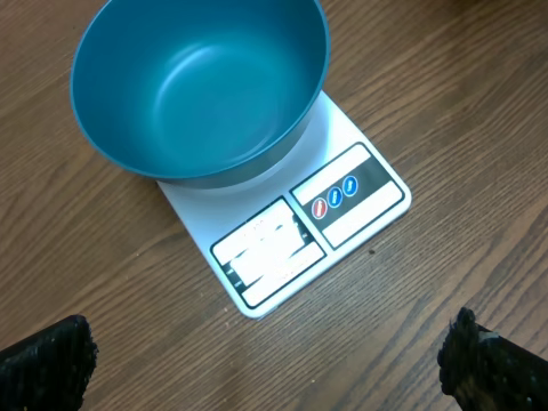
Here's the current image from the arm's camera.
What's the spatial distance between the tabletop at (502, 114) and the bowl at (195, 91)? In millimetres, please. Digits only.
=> 249
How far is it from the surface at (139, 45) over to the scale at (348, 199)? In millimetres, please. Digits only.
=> 196
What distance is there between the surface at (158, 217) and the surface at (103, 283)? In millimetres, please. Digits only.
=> 68
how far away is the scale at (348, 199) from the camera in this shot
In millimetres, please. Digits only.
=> 275
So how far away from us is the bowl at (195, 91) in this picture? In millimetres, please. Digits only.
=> 298
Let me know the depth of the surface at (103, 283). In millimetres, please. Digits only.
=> 300
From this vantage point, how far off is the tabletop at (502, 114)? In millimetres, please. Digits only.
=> 297
